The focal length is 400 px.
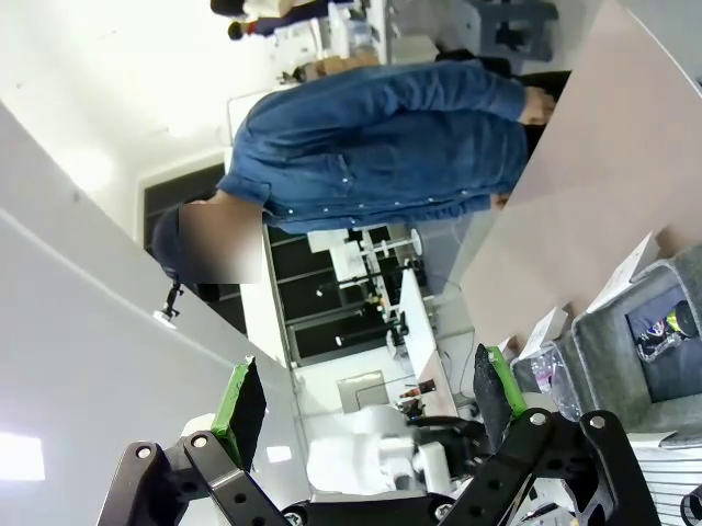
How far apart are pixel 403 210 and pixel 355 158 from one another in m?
0.21

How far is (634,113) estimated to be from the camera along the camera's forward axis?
1.471 feet

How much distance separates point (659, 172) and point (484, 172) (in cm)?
53.1

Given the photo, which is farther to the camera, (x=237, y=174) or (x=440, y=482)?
(x=237, y=174)

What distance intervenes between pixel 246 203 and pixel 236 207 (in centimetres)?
2.7

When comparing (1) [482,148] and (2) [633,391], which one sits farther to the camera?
(1) [482,148]

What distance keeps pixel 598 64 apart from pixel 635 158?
0.539 ft

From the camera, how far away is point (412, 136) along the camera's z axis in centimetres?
89.2

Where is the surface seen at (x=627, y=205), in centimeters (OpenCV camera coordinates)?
(46.7, -11.4, 53.7)

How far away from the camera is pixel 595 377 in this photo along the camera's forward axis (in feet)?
1.72

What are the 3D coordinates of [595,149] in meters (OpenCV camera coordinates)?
(0.438, -0.219, 0.582)

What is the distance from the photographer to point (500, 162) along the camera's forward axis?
36.68 inches

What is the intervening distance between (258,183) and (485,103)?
574mm

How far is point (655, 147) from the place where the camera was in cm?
42.9

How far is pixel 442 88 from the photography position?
31.79 inches

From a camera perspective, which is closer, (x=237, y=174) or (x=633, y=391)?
(x=633, y=391)

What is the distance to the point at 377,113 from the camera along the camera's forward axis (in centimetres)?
85.2

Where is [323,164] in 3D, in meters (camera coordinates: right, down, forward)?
(-0.050, -0.256, 0.909)

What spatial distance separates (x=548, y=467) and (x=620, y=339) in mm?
580

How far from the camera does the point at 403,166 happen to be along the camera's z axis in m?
0.92

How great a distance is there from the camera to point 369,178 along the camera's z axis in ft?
3.05
